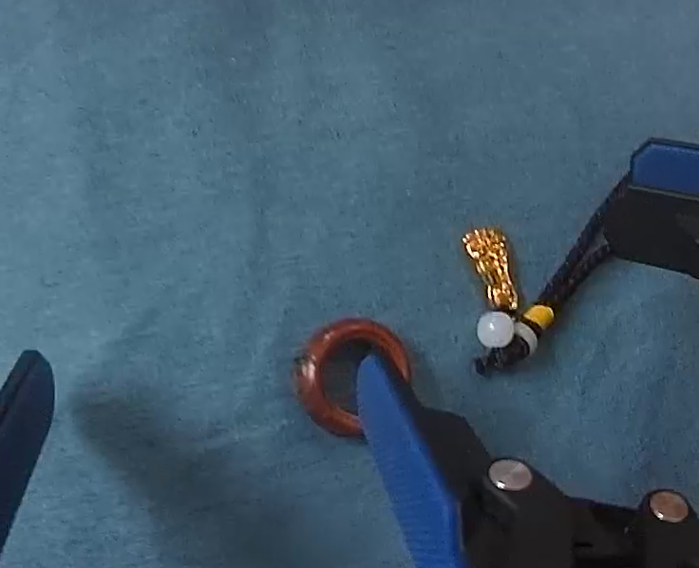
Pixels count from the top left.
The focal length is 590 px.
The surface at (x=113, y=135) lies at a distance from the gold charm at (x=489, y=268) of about 112 millimetres.
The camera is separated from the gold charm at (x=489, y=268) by 168 millimetres.
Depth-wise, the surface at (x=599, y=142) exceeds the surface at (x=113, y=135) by 61 millimetres.
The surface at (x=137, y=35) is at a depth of 151 millimetres.
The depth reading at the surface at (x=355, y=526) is 140 millimetres.
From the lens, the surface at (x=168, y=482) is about 127 millimetres away.
